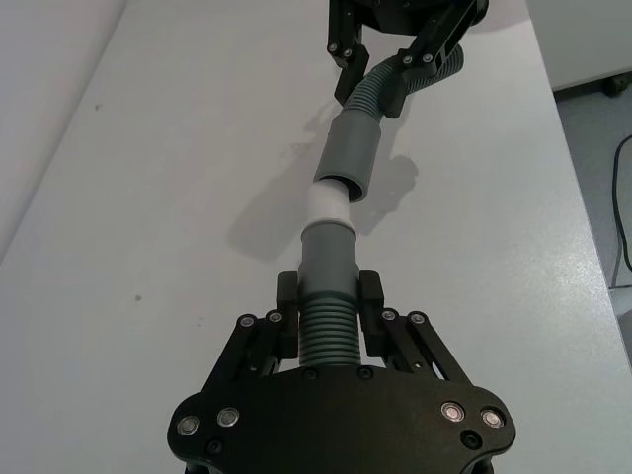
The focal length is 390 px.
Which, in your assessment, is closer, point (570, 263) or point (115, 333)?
point (570, 263)

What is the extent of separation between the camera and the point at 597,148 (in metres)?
1.111

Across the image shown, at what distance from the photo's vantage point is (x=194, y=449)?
3.66 inches

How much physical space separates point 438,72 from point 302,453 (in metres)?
0.201

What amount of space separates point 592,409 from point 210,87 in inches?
17.54

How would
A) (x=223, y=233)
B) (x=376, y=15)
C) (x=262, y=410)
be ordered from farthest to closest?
(x=223, y=233) → (x=376, y=15) → (x=262, y=410)

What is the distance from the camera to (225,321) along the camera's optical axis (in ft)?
0.920

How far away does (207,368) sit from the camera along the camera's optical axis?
0.868 ft

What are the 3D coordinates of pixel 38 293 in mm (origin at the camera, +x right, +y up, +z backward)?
(-250, -50, -347)

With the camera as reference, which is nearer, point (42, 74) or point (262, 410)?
point (262, 410)

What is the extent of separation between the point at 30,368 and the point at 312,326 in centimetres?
27.9

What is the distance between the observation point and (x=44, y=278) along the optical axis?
354 millimetres

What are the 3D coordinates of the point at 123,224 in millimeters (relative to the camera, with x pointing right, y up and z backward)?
(-180, 13, -364)

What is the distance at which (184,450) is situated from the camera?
0.093m

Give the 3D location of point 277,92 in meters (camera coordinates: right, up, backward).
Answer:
(-0.039, 0.152, -0.404)

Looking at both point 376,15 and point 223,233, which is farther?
point 223,233

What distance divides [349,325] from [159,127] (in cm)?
36.9

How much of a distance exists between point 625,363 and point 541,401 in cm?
4.8

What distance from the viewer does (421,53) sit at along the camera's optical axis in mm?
200

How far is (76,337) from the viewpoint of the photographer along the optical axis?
308 millimetres

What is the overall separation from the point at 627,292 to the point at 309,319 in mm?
920

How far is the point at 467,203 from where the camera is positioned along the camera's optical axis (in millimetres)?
275

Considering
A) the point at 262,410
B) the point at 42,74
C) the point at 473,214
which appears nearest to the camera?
the point at 262,410
